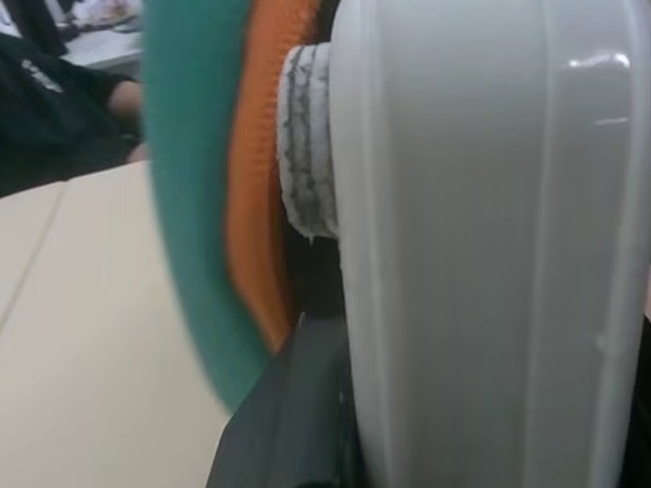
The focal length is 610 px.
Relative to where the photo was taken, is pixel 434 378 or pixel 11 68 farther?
pixel 11 68

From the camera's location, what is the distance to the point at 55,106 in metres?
0.97

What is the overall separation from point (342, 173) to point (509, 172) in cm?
1.6

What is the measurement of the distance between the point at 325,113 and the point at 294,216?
0.46 inches

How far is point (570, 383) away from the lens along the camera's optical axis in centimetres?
5.6

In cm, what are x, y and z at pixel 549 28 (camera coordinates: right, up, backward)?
(2.1, 2.0, -5.5)

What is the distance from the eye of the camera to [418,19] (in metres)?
0.06

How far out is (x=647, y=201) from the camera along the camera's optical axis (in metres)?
0.05

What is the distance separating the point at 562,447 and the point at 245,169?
5.5cm

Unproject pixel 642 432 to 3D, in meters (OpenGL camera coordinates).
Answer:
(0.032, -0.019, -0.058)

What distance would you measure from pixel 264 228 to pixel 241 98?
0.061ft

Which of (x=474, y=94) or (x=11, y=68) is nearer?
(x=474, y=94)

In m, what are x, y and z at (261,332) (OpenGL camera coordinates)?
(-0.010, -0.014, -0.097)

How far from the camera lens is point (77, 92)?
3.257ft

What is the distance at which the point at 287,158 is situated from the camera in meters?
0.07

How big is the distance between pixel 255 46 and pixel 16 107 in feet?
3.21

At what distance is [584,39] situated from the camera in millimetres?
54

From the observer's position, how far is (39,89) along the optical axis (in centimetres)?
96.2

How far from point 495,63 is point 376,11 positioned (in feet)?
0.04

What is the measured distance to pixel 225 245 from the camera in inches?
3.65
